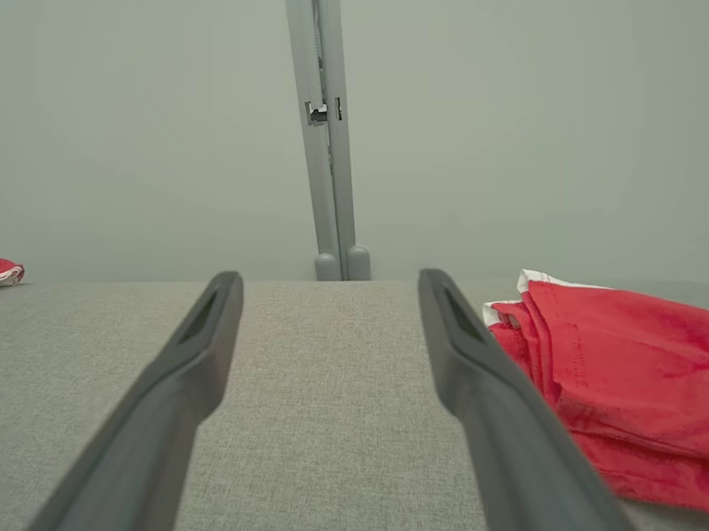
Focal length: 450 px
From the viewpoint of this photo, the surface at column 11, row 100 is 67 cm away.
Taking the surface at column 689, row 377 as the reference, the surface at column 613, row 66 is farther away by 35 cm.
Checking the surface at column 291, row 193 against the surface at column 144, row 527, the farther from the camera turns out to be the surface at column 291, row 193.
Measured from the camera, the surface at column 281, row 368 is 34 cm away.
The surface at column 42, row 251 sits 81 cm from the camera.
